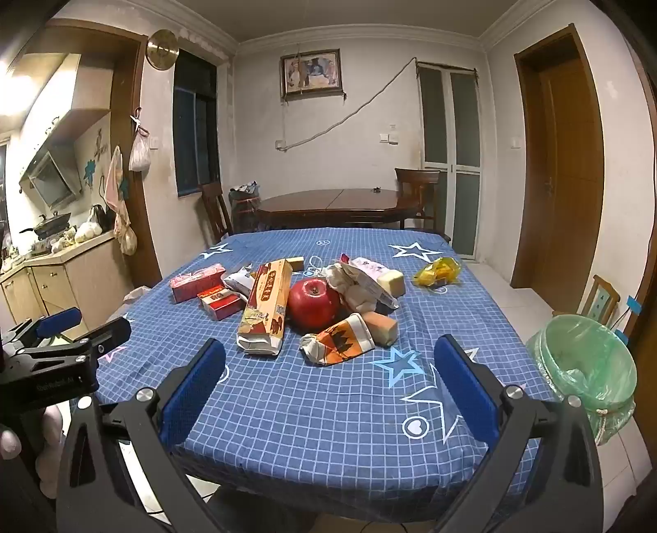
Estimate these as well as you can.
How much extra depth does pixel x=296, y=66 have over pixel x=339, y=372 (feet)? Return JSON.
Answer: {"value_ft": 4.9}
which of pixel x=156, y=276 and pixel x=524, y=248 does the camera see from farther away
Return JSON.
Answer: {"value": "pixel x=524, y=248"}
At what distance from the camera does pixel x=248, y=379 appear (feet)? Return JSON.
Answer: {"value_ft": 1.0}
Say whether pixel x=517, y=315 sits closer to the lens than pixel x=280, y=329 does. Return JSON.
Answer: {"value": false}
